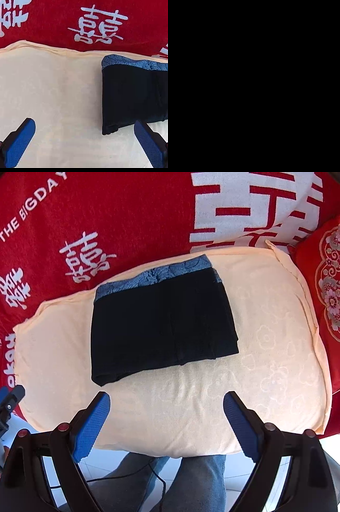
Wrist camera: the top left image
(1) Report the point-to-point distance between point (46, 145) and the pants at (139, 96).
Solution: About 287 millimeters
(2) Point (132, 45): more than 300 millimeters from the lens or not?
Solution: Yes
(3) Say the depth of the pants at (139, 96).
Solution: About 289 millimeters
